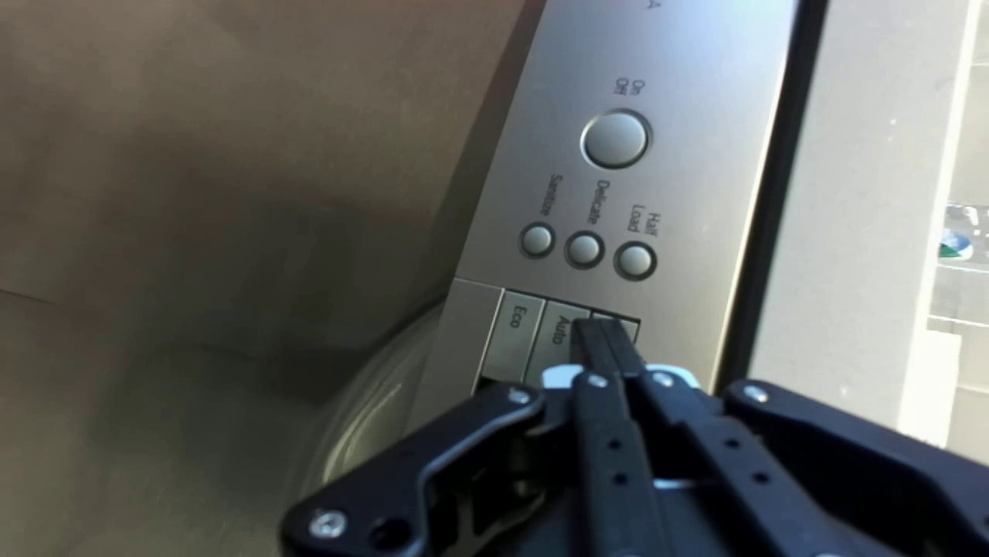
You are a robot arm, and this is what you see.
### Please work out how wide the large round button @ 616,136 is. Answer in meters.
~0.022 m

